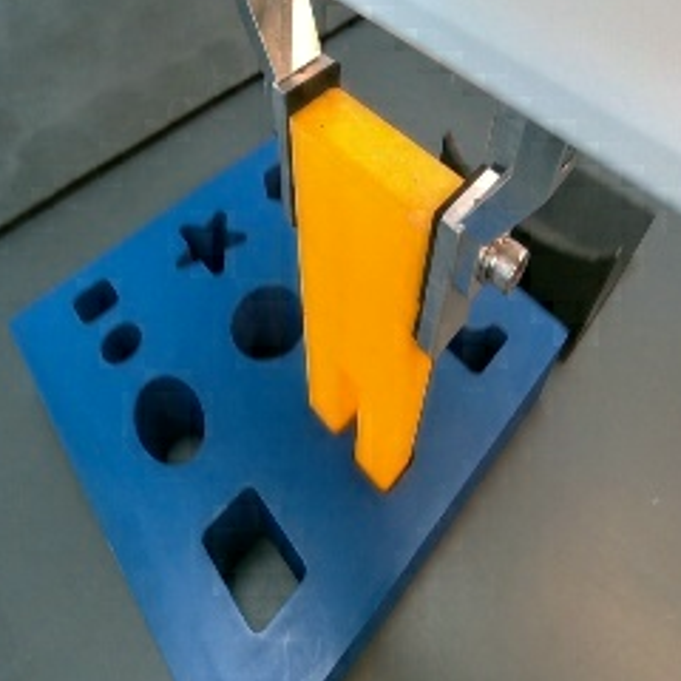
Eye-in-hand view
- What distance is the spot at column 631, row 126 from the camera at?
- Close to 0.062m.
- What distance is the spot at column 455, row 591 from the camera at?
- Close to 0.229m.
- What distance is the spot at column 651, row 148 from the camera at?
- Close to 0.062m.
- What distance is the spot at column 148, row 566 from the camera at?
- Close to 0.189m.
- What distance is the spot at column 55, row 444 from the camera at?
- Close to 0.273m.
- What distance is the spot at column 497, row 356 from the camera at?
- Close to 0.240m.
